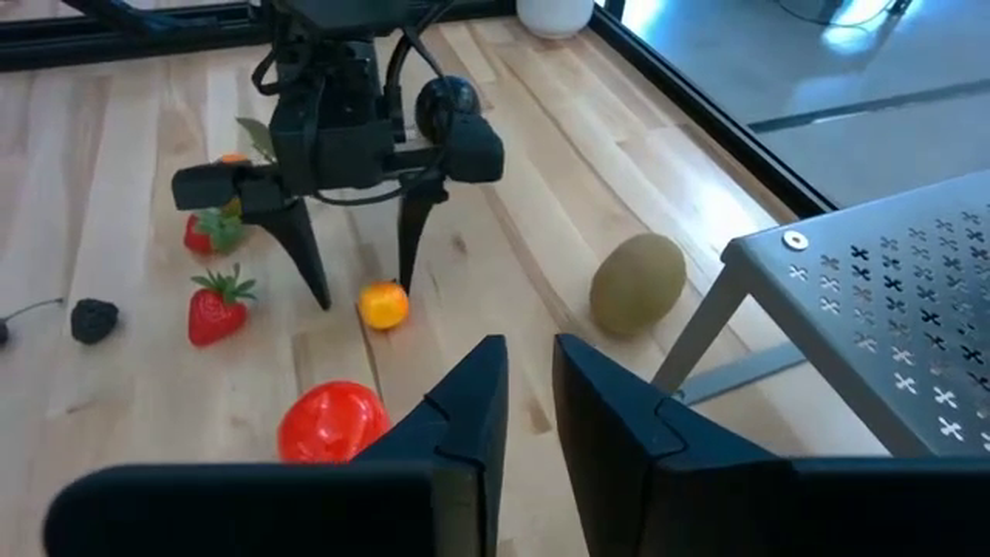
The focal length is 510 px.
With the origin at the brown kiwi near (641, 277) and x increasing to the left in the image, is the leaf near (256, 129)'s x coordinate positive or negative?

positive

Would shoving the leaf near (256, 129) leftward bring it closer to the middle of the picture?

no

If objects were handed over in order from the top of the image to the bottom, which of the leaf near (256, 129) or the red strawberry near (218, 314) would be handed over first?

the leaf

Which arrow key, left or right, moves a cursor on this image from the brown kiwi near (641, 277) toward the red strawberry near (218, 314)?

left

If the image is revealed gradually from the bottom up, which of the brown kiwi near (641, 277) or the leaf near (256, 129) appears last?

the leaf

